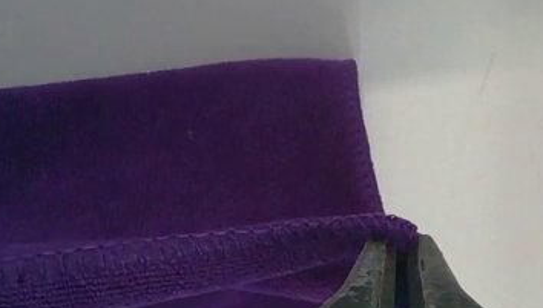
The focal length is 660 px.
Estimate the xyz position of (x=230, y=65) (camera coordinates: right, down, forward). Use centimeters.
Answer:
(-1.3, -3.1, 23.6)

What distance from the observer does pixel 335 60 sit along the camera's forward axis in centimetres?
23.2

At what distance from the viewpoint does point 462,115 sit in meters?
0.235

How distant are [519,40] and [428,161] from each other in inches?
2.17

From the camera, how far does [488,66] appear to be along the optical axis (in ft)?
0.758

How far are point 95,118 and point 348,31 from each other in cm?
8.9

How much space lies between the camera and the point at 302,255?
154 mm

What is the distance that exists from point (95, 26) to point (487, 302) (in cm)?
17.3

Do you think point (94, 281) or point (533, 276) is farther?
point (533, 276)

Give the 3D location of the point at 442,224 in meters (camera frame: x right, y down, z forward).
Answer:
(0.064, 0.027, 0.242)

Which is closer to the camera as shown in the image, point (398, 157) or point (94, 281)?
point (94, 281)

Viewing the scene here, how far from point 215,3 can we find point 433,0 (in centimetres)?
7.5

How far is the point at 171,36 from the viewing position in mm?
239

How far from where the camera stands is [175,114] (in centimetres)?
23.1

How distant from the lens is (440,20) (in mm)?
230

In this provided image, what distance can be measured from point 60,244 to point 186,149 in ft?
0.156

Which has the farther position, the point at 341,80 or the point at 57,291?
the point at 341,80

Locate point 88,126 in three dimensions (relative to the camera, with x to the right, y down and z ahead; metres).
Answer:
(-0.058, -0.009, 0.232)

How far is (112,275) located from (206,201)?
6.1 cm

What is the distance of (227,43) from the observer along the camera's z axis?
0.238 m

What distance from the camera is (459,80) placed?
23.3 centimetres
